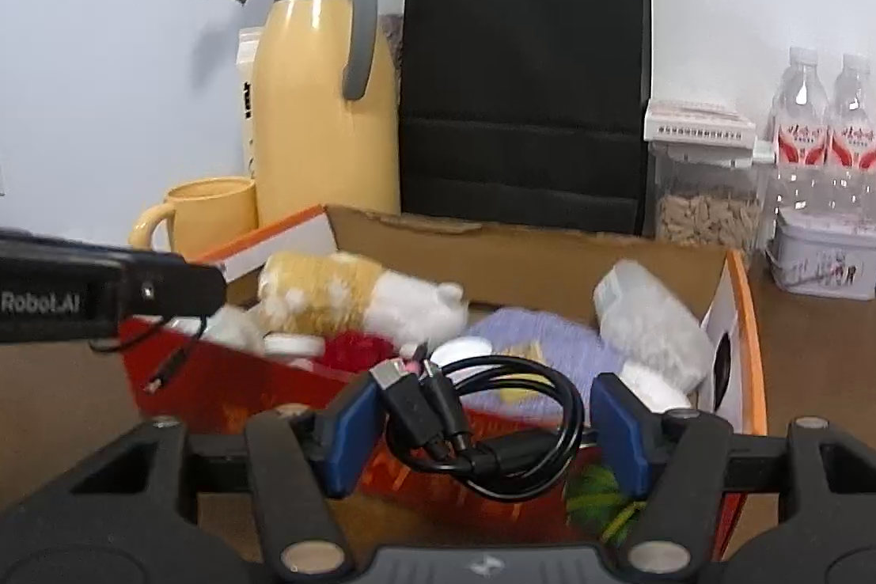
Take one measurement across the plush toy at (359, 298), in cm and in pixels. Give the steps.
Real size ≈ 12.7 cm
Endpoints: (259, 286), (467, 312)
Size in the image = √((467 - 259)² + (312 - 286)²) = 210 px
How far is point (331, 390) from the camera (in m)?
0.23
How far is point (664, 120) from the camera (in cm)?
47.2
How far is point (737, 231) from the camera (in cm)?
50.3
